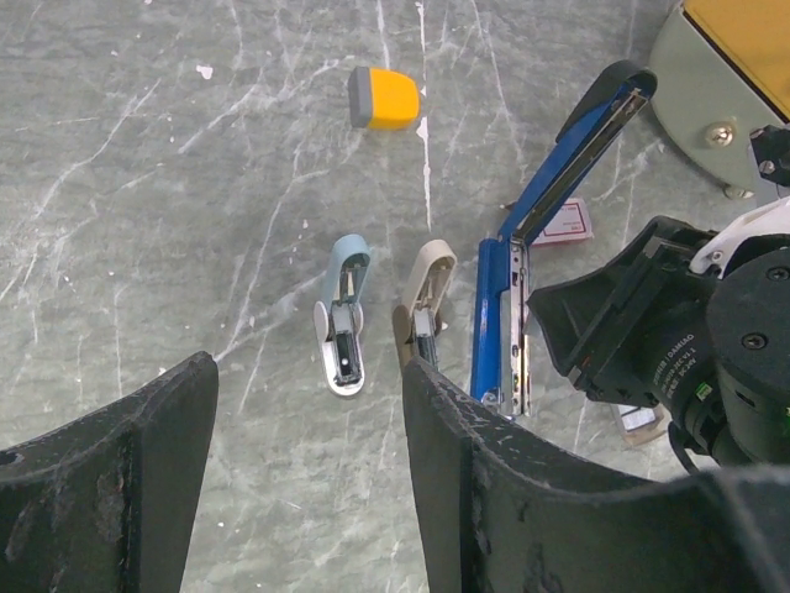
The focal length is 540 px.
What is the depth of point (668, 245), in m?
0.24
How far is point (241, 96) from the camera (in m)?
0.40
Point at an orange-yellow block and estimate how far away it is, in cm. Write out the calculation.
Position in the image: (384, 92)
Edges: (349, 98), (419, 98)
Apparent size = 419 - 349 = 70 px
Physical size ≈ 5.5 cm
Depth = focal length * physical size / apparent size = 540 * 5.5 / 70 = 42.4 cm
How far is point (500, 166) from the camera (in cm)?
45.6
